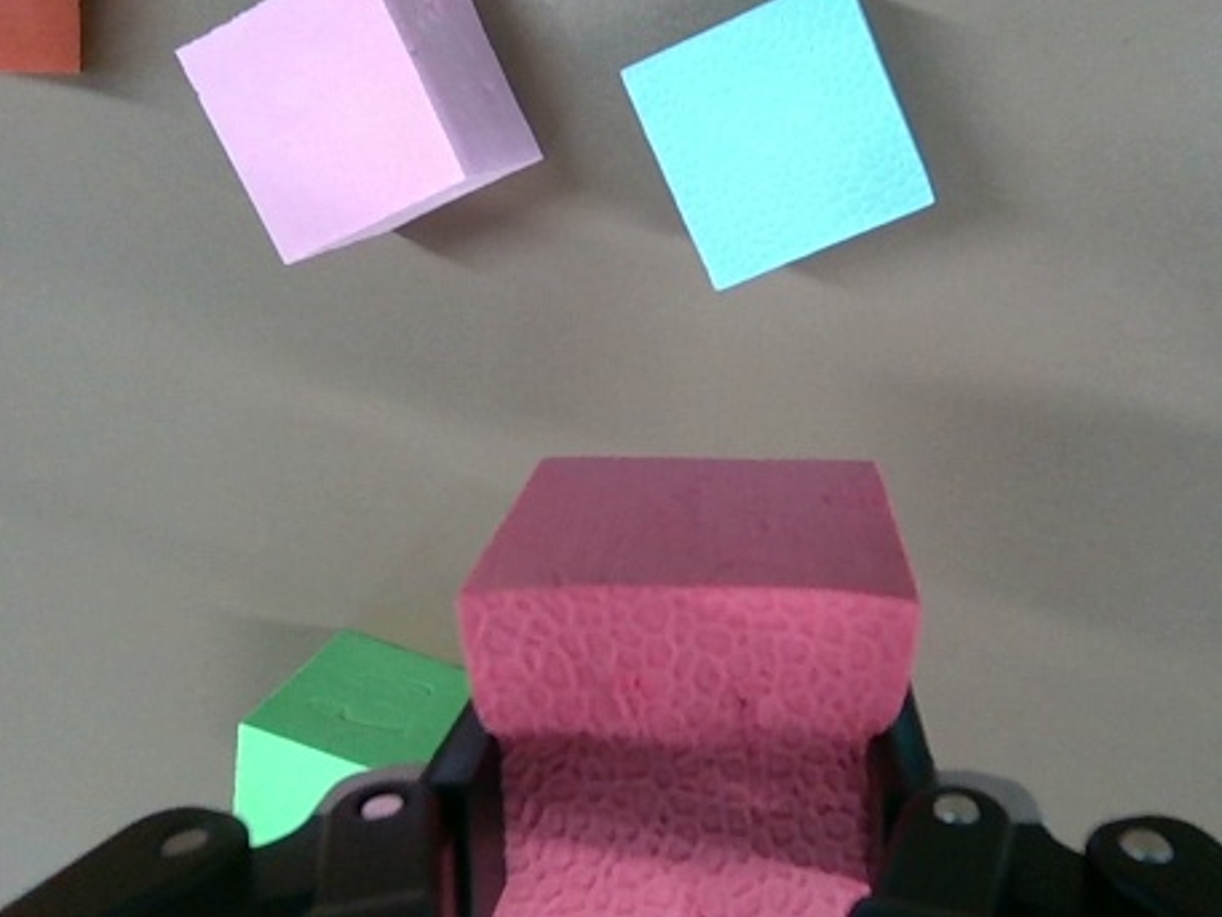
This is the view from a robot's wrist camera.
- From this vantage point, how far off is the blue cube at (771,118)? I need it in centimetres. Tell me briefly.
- Maybe 25.2 centimetres.
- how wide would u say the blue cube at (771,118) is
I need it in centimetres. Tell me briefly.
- About 5.9 centimetres, judging by the image.
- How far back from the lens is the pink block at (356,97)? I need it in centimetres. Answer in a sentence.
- The pink block at (356,97) sits about 26.7 centimetres away.
